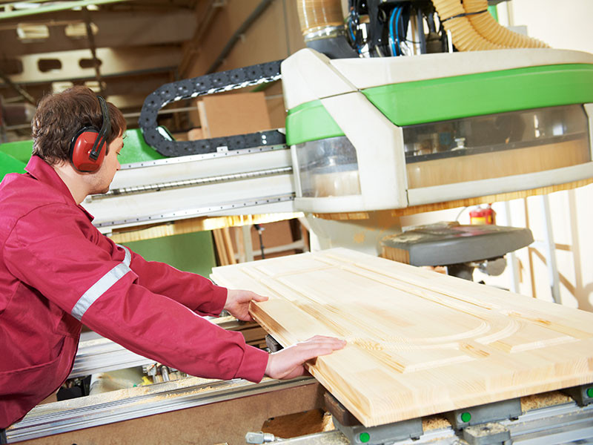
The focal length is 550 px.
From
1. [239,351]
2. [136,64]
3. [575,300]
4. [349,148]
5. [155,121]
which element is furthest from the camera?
[136,64]

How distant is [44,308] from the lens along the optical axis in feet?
3.68

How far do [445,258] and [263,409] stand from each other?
1.08m

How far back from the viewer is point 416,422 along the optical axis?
829mm

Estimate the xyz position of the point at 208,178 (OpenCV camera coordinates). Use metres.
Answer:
(-0.36, -0.18, 2.27)

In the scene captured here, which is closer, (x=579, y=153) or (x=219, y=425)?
(x=219, y=425)

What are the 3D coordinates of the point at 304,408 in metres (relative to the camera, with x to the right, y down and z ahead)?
(0.02, 0.38, 1.14)

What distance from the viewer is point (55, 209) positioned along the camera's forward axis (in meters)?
1.03

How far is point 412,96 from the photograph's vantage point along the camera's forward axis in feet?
5.82

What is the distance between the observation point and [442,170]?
1816 millimetres

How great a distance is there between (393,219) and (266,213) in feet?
1.76

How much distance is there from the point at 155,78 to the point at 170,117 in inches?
55.7

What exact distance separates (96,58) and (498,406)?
31.4ft

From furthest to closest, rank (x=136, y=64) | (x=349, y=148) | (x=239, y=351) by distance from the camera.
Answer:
1. (x=136, y=64)
2. (x=349, y=148)
3. (x=239, y=351)

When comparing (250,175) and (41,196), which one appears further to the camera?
(250,175)

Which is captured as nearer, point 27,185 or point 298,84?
point 27,185

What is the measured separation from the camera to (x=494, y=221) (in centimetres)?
384

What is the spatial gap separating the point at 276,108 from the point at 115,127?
552 centimetres

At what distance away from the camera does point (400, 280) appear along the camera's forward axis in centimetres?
156

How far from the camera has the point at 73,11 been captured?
8383 millimetres

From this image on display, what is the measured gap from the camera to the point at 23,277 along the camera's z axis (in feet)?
3.39

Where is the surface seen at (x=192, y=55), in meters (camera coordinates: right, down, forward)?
(-1.86, -2.98, 9.83)

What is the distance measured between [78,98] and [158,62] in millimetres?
9585
